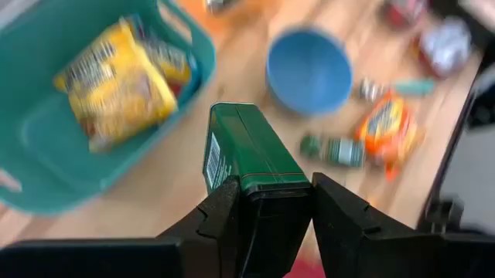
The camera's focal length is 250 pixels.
<question>Dragging the mouse pointer from the orange ramen packet at (389, 131) to the yellow snack packet at (112, 81) in this image, which way would it move, right or left?</question>
<answer>left</answer>
<question>If you widened the canvas to add room next to the yellow snack packet at (112, 81) on the side away from the orange ramen packet at (389, 131), which edge would you extend, right or left?</question>
<answer>left</answer>
